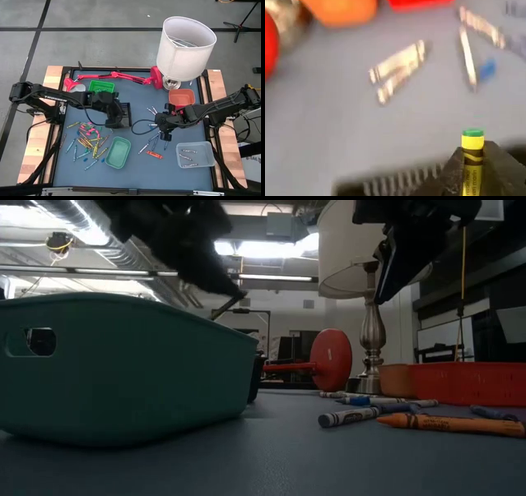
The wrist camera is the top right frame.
The distance from the surface at (285,19) to the yellow crayon at (471,193) is 36.7 cm.
The picture puts the yellow crayon at (471,193) at a depth of 8.8 cm.
Measured from the camera, the closer of the surface at (285,19) and the surface at (329,125) is the surface at (329,125).
Out of the surface at (368,167) and the surface at (374,176), closest to the camera is the surface at (374,176).
The distance between the lens and the surface at (295,72) is 36.6 cm.
Looking through the camera, the surface at (397,147) is about 26.9 cm away.
